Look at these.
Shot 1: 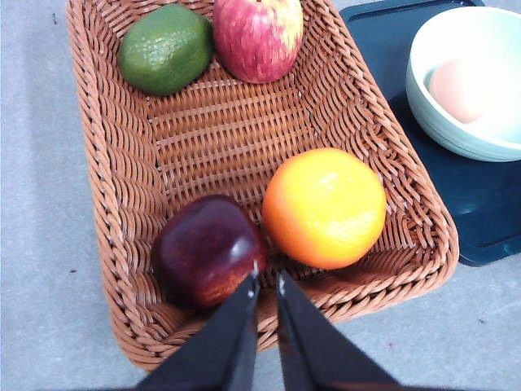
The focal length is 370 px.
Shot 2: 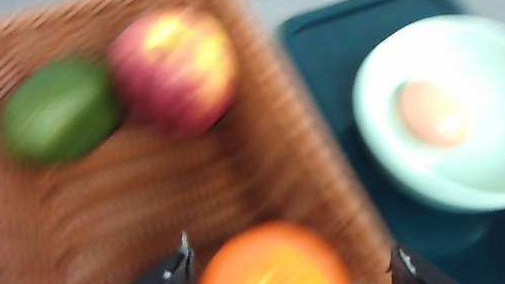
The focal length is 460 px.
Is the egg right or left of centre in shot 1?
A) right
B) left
A) right
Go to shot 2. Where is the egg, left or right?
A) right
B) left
A) right
